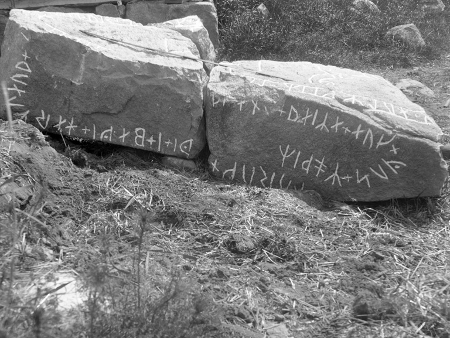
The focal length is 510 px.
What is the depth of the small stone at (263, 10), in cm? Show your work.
Endpoints: (258, 5), (267, 16)
Real size ≈ 19.2 cm
Apparent size = √((267 - 258)² + (16 - 5)²) = 14 px
Depth = focal length × real size / apparent size = 510 × 19.2 / 14 = 699.4 cm
